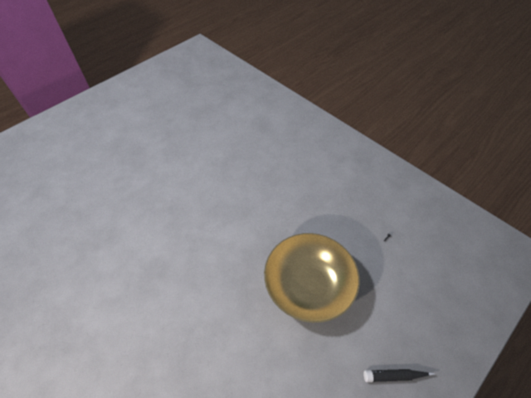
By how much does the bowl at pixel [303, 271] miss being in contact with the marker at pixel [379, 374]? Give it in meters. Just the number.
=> 0.093
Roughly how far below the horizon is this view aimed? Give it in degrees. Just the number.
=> 55
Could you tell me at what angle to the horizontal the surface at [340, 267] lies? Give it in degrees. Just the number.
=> 47
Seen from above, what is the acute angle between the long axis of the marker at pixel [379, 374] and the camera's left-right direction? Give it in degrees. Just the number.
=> 2
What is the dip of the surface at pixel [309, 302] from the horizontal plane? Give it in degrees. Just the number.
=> 4
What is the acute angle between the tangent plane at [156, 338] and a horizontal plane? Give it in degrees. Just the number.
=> 0
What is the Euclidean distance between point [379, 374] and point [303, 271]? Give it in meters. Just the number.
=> 0.213
